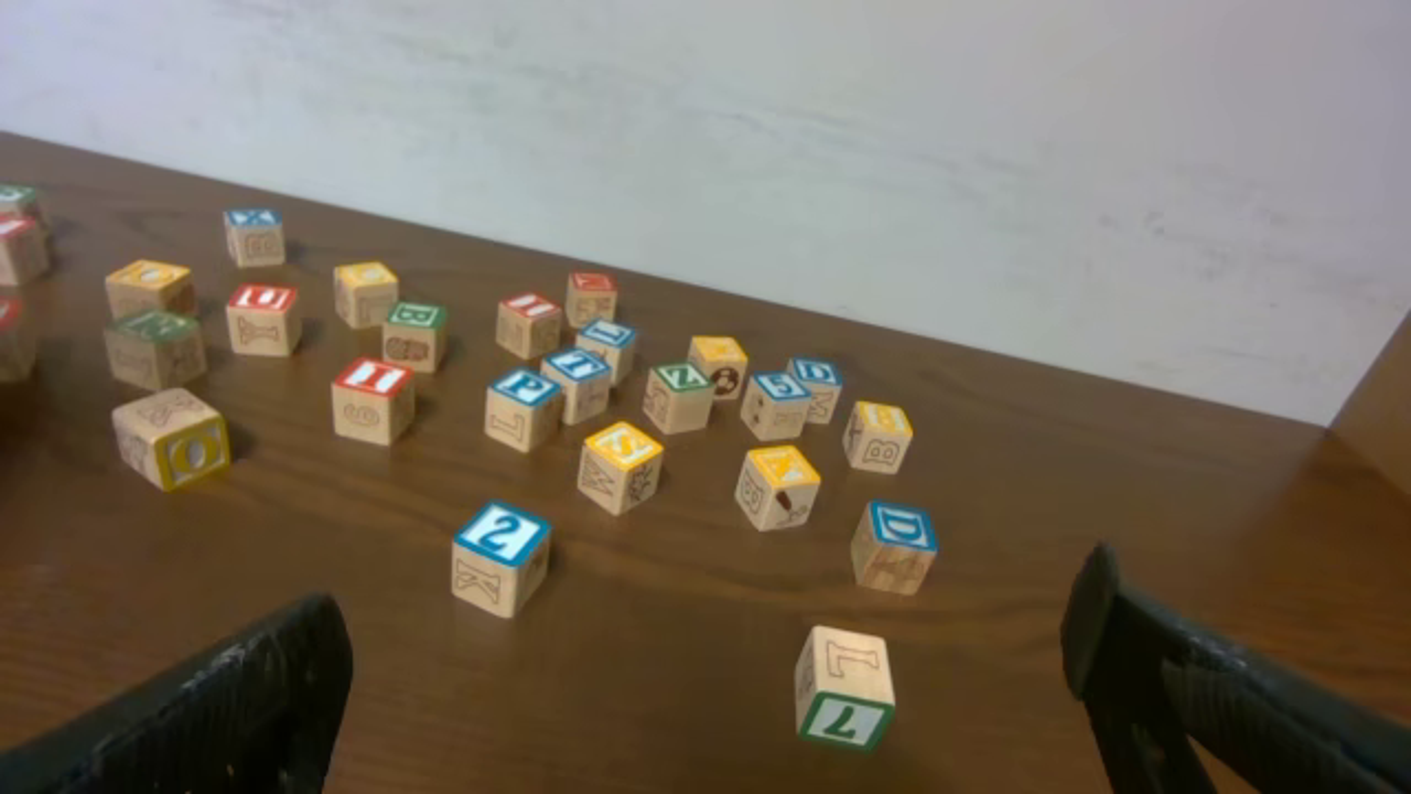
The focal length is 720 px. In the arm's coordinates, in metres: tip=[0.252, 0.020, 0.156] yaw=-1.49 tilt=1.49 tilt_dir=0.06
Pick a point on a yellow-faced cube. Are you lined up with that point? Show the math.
Yellow-faced cube: pixel (620, 464)
Spot straight below the gripper: below the image
Offset right in the image ~ -0.015 m
Offset up in the image ~ 0.218 m
Image right, in the arm's axes = (cos(yaw), sin(yaw)) = (cos(-1.49), sin(-1.49)) = (0.081, -0.997)
Image up, in the arm's axes = (-sin(yaw), cos(yaw)) = (0.997, 0.081)
Move = offset right * image right + offset up * image up = -0.015 * (0.081, -0.997) + 0.218 * (0.997, 0.081) = (0.216, 0.033) m
Goal = tip + move = (0.252, 0.020) + (0.216, 0.033) = (0.468, 0.053) m
Distance to move = sqrt(0.216**2 + 0.033**2) = 0.219 m
Lined up (within 0.02 m)? 0.219 >= 0.02, so no
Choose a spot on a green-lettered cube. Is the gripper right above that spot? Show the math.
Green-lettered cube: pixel (845, 698)
Spot straight below the gripper: below the image
Offset right in the image ~ 0.080 m
Offset up in the image ~ 0.108 m
Image right, in the arm's axes = (cos(yaw), sin(yaw)) = (cos(-1.49), sin(-1.49)) = (0.081, -0.997)
Image up, in the arm's axes = (-sin(yaw), cos(yaw)) = (0.997, 0.081)
Move = offset right * image right + offset up * image up = 0.080 * (0.081, -0.997) + 0.108 * (0.997, 0.081) = (0.114, -0.071) m
Goal = tip + move = (0.252, 0.020) + (0.114, -0.071) = (0.366, -0.051) m
Distance to move = sqrt(0.114**2 + (-0.071)**2) = 0.134 m
Lined up (within 0.02 m)? 0.134 >= 0.02, so no
